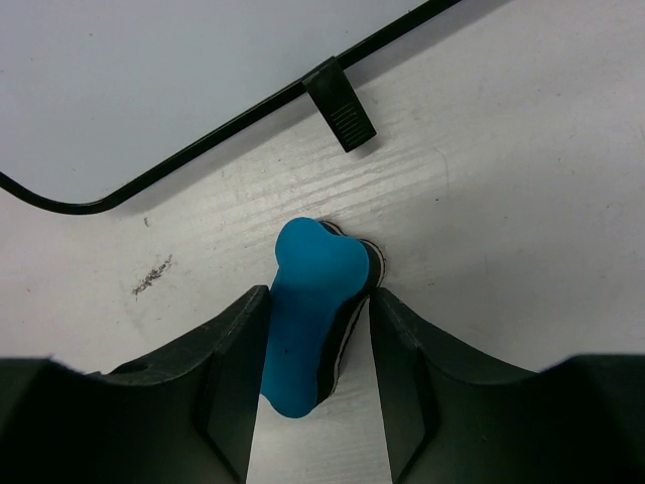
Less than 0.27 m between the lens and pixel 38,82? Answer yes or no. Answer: yes
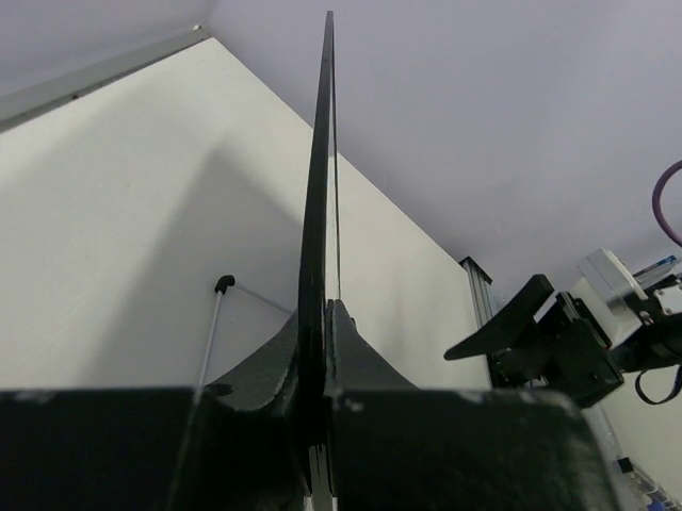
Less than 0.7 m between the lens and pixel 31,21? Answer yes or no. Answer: yes
